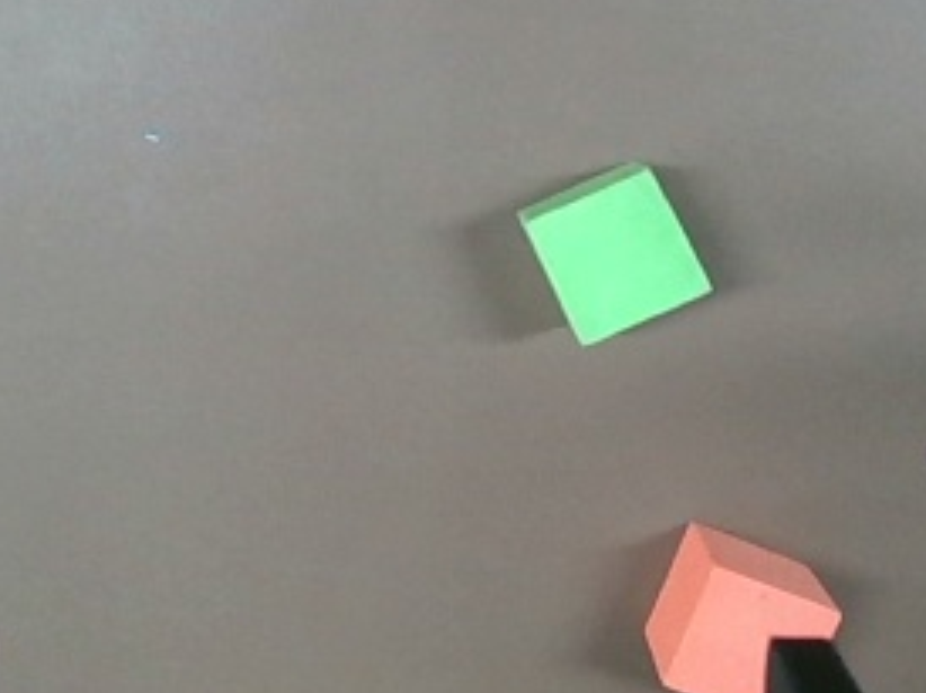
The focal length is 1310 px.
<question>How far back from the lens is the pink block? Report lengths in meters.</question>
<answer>Roughly 0.578 m.</answer>
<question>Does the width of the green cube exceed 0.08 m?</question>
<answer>no</answer>
